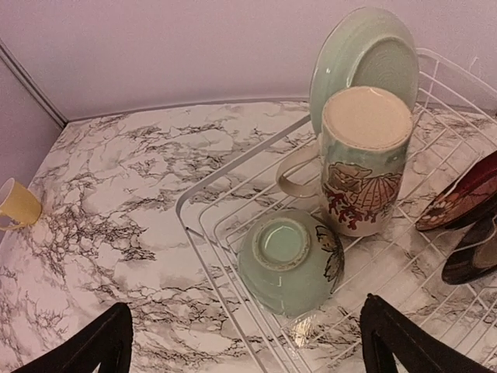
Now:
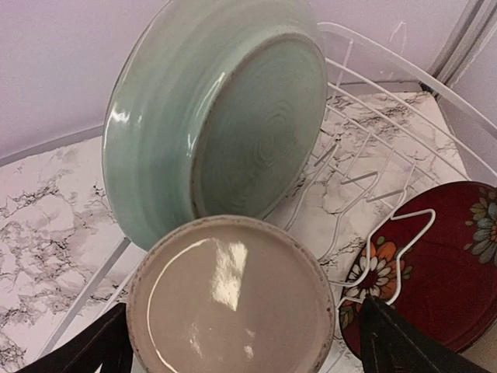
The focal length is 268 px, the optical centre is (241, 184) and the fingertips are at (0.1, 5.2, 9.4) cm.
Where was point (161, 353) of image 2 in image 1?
[338, 122]
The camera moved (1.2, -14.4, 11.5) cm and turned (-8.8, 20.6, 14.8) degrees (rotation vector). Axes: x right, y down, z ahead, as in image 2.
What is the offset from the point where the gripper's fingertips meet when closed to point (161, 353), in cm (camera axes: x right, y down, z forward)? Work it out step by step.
Same point in image 1: (338, 122)
Lens distortion: too large to triangulate
Depth ≈ 7.8 cm
Right of the camera ≈ -2.8 cm
Down from the camera ≈ 5.9 cm
Offset = (right, down, depth) - fingertips = (-2.8, 5.9, 7.8) - (0.1, 5.2, 9.4) = (-2.9, 0.7, -1.6) cm
Would closing now pinch that exact spot? maybe
